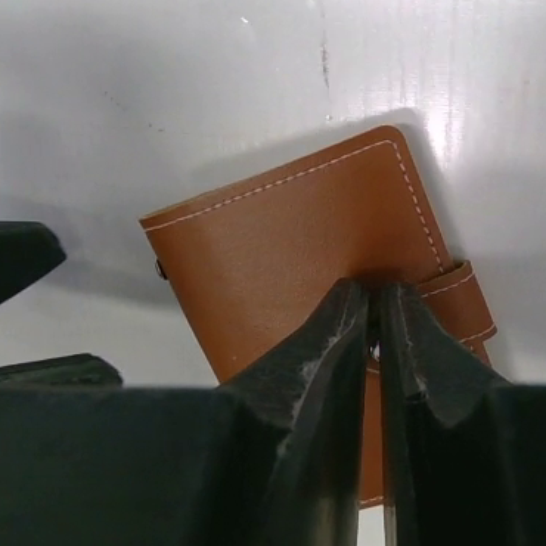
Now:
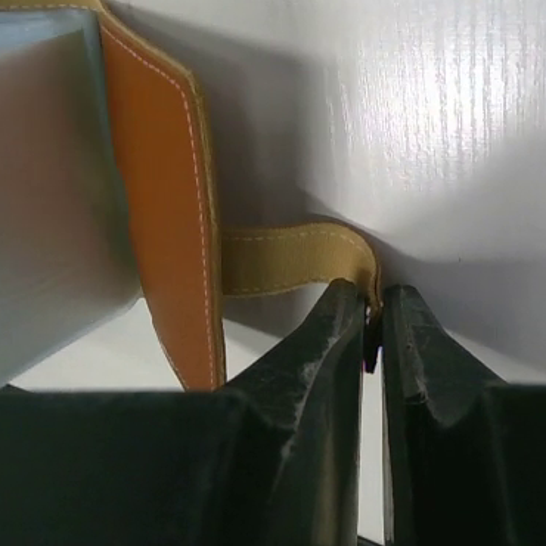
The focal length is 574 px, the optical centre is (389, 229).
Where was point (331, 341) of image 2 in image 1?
on the gripper
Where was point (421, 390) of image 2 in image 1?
on the gripper
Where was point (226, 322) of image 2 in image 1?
hidden
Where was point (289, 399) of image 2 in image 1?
on the gripper
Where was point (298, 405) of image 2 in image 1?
on the gripper
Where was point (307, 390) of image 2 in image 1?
on the gripper
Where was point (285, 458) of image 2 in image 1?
on the gripper
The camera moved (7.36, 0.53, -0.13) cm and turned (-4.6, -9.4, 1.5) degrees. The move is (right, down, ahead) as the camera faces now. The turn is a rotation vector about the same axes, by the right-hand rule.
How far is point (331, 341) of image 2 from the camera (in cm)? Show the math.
Same point in image 1: it moves with the camera, so can't triangulate
Depth by eye ≈ 9.7 cm
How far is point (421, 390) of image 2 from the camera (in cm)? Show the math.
Same point in image 1: it moves with the camera, so can't triangulate
Depth by eye ≈ 7.6 cm
